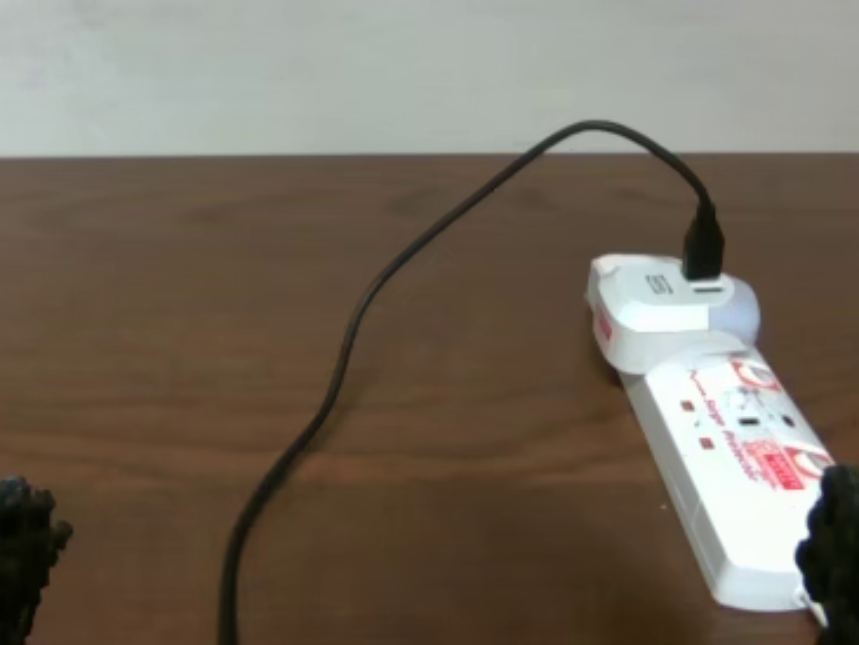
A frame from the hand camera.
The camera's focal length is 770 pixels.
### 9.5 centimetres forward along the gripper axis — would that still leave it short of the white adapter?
yes

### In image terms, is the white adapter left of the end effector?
no

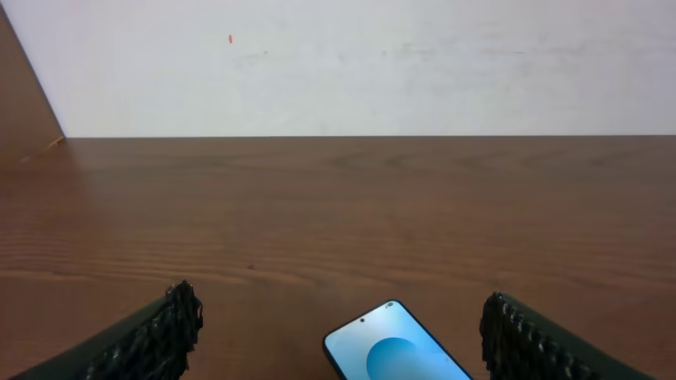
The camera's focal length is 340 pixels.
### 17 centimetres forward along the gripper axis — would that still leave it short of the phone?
no

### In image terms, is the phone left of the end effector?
no

